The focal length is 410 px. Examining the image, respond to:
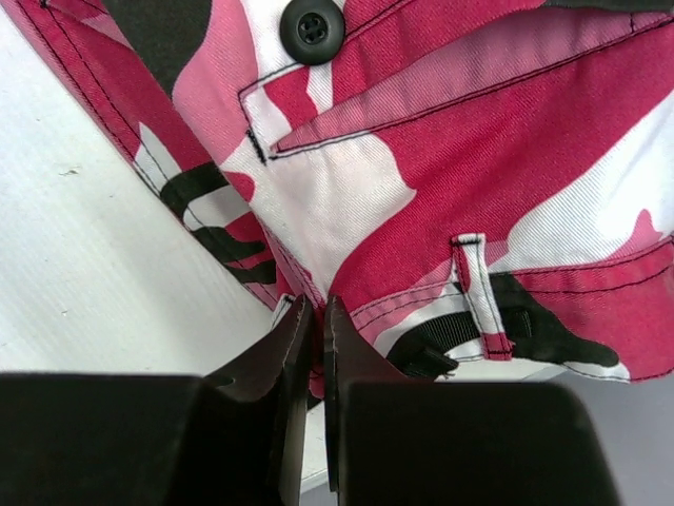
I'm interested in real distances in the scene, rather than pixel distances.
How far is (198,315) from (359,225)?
0.281 ft

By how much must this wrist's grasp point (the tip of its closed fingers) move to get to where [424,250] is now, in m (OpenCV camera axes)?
(0.038, -0.020, 0.001)

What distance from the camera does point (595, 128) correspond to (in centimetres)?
13.2

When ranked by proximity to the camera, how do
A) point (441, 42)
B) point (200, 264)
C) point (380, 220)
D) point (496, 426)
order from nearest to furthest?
point (496, 426), point (441, 42), point (380, 220), point (200, 264)

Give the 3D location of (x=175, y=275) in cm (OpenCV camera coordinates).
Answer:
(-6.8, 0.7, 17.4)

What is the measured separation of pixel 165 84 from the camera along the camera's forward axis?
4.29 inches

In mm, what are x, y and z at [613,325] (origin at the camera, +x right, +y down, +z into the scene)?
(101, 24, 149)

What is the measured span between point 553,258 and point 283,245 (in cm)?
9.5

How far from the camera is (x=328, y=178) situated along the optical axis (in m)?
0.14

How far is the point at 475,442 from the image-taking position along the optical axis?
0.100 feet

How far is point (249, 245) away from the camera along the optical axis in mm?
159

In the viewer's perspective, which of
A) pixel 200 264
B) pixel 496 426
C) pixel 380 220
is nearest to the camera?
pixel 496 426

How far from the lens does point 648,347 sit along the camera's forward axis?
0.15m

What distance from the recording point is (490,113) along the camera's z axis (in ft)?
0.45

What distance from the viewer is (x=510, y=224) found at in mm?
144

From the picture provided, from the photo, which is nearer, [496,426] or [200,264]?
[496,426]

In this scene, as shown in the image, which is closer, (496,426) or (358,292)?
(496,426)

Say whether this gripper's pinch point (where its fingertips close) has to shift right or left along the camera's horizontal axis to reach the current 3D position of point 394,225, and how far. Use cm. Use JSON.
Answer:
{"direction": "right", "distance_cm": 2.7}

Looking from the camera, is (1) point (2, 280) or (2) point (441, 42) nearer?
(2) point (441, 42)

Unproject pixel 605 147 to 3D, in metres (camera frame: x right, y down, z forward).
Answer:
(0.087, -0.036, 0.133)

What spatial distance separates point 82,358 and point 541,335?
0.20 m

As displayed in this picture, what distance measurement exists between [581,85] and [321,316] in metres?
0.11

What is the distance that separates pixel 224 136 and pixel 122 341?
116 mm

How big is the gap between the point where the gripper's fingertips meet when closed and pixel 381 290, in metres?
0.02

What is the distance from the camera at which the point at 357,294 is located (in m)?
0.15

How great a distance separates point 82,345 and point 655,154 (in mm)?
237

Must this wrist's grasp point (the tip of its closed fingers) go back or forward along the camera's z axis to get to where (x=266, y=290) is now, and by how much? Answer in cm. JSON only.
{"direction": "forward", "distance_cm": 2.3}
